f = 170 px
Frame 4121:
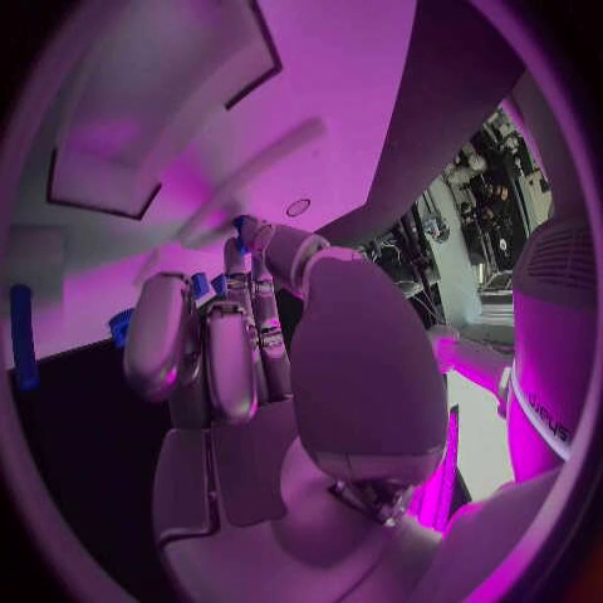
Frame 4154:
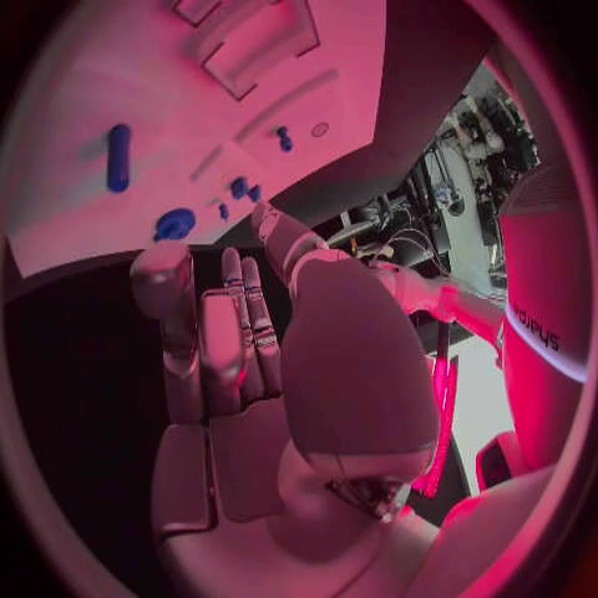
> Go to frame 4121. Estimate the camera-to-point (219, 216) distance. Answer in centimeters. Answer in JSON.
{"result_cm": 10.0}
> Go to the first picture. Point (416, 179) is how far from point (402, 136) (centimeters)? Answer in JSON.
{"result_cm": 14.7}
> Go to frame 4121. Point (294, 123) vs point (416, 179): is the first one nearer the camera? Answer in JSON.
{"result": true}
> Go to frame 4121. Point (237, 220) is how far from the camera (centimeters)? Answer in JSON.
{"result_cm": 11.0}
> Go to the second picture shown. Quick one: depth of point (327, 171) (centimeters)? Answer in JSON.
{"result_cm": 28.8}
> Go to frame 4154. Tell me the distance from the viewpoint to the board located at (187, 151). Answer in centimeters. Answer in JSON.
{"result_cm": 12.0}
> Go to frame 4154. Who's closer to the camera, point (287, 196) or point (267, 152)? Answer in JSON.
{"result": "point (267, 152)"}
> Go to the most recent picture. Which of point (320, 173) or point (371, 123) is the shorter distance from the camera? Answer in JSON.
{"result": "point (371, 123)"}
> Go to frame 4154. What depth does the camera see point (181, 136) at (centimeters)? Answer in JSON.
{"result_cm": 10.1}
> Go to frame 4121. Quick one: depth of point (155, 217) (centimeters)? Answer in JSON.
{"result_cm": 7.2}
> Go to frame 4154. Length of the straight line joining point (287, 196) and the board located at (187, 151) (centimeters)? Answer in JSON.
{"result_cm": 23.4}
